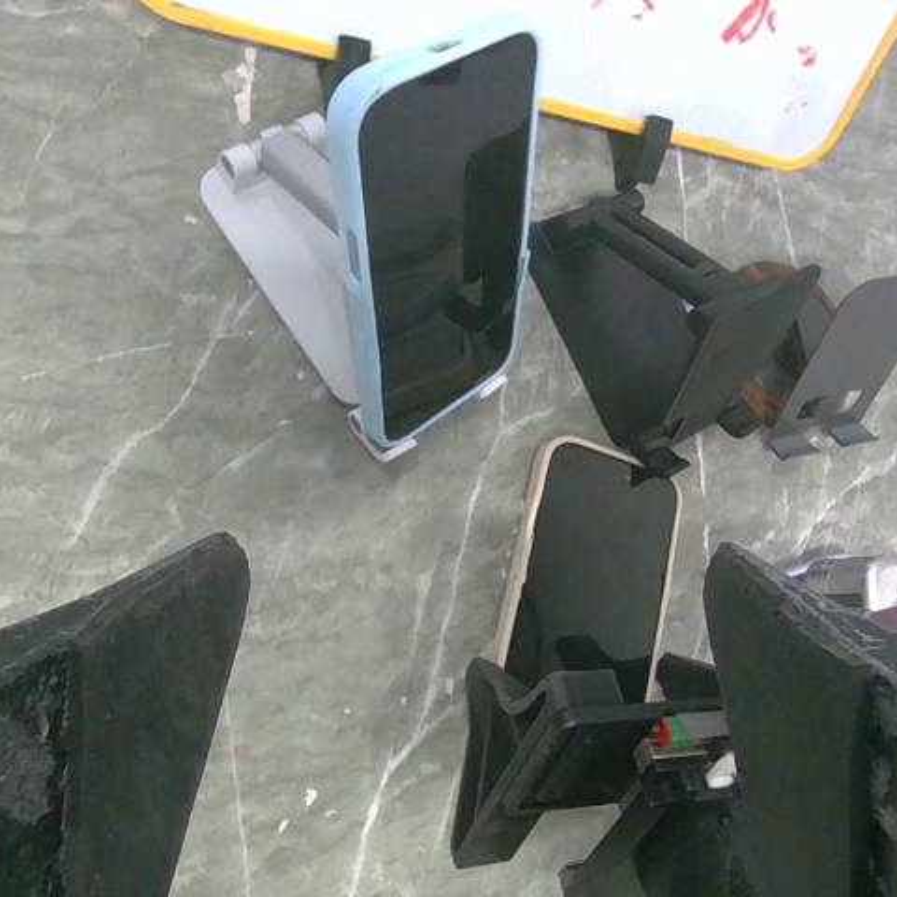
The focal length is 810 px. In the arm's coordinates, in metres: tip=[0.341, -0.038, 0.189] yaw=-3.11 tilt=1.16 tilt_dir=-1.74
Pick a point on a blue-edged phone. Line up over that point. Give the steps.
Blue-edged phone: at (434, 107)
Where the gripper would land: (290, 594)
Offset right in the picture ≈ 0.005 m
Offset up in the picture ≈ 0.126 m
Picture right, in the arm's axes = (cos(yaw), sin(yaw)) = (cos(-3.11), sin(-3.11)) = (-1.000, -0.032)
Picture up, in the arm's axes = (-sin(yaw), cos(yaw)) = (0.032, -1.000)
Move = offset right × picture right + offset up × picture up = 0.005 × (-1.000, -0.032) + 0.126 × (0.032, -1.000) = (-0.001, -0.126) m
New position = tip + move = (0.341, -0.038) + (-0.001, -0.126) = (0.340, -0.164) m
Distance to move = √((-0.001)² + (-0.126)²) = 0.126 m
Lined up before moving (within 0.02 m)? 0.126 ≥ 0.02, so no
